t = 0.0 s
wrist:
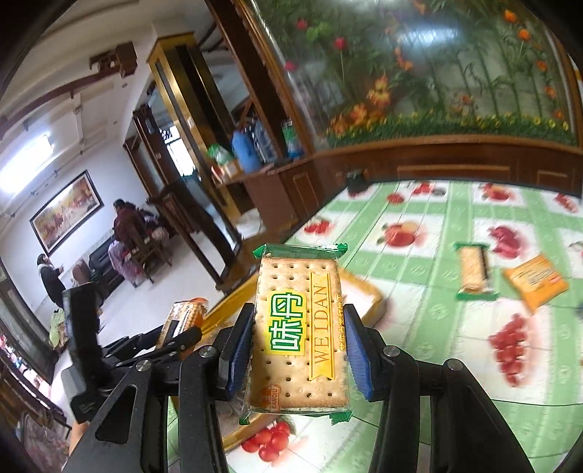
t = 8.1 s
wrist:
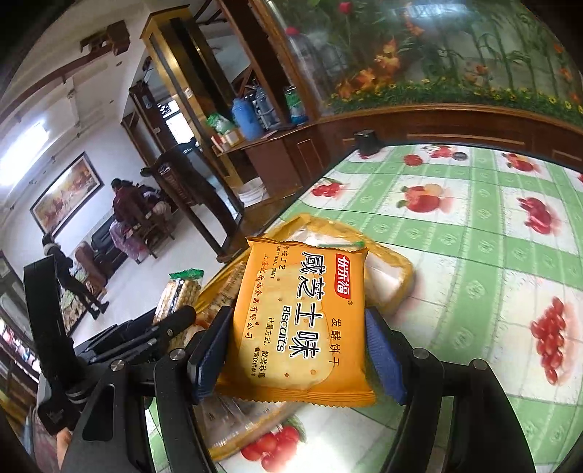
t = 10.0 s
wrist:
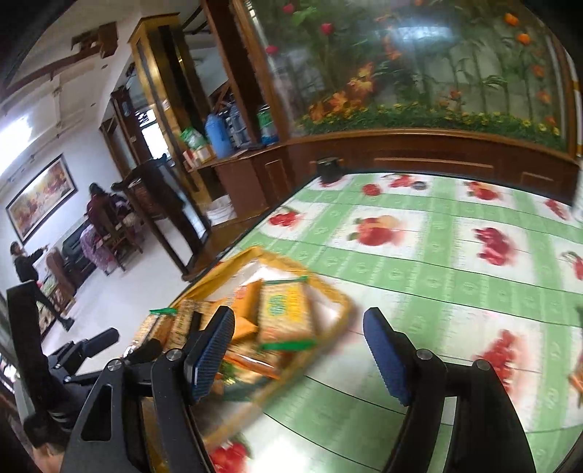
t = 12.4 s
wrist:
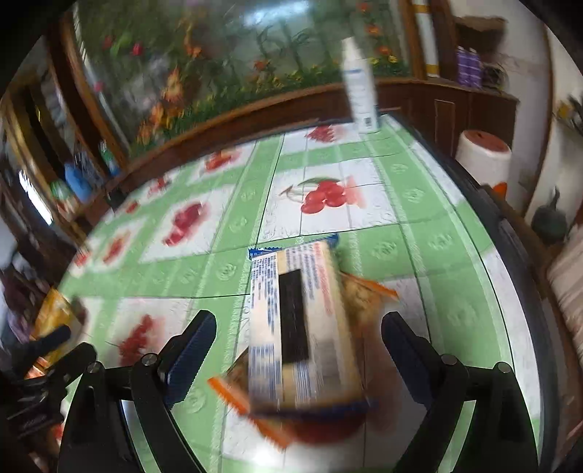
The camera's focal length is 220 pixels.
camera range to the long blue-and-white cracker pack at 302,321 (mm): 114
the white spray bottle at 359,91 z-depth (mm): 276
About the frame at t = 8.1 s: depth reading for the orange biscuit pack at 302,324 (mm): 98
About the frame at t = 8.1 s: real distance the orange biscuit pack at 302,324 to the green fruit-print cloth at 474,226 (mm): 272
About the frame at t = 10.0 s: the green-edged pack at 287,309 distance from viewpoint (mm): 210
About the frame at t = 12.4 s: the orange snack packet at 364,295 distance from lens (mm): 135
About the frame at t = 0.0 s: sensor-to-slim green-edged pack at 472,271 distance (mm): 225
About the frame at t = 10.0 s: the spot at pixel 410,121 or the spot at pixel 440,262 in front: spot at pixel 440,262
